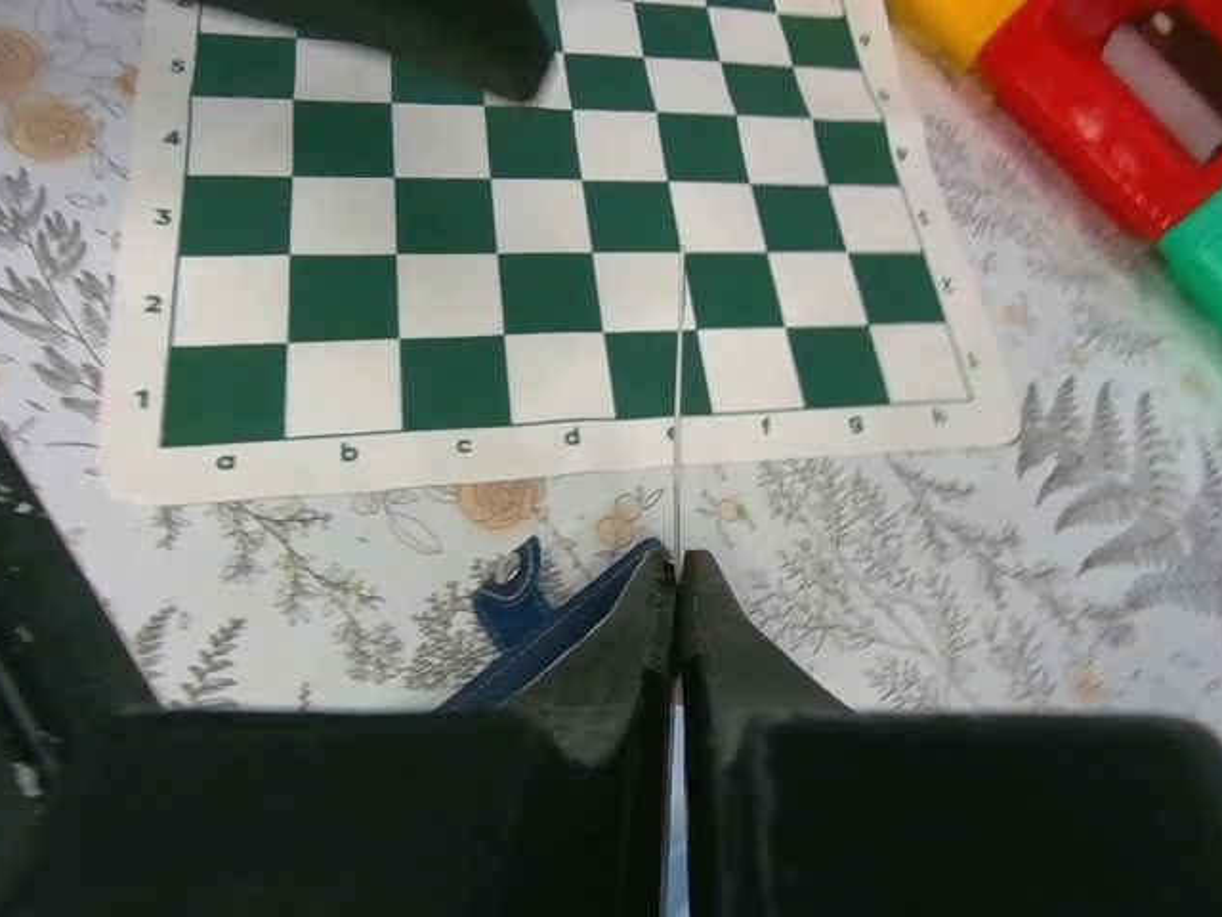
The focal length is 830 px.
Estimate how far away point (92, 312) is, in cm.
27.5
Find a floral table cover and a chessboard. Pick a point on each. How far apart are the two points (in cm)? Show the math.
Floral table cover: at (1173, 562), depth ~ 32.9 cm
Chessboard: at (442, 272), depth ~ 30.8 cm
Difference across the image ~ 30.7 cm
Depth difference = 32.9 - 30.8 = 2.1 cm
Total distance = sqrt(difference across the image**2 + depth difference**2) = sqrt(30.7**2 + 2.1**2) = 30.8 cm
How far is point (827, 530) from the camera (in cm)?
30.1
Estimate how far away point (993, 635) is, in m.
0.299
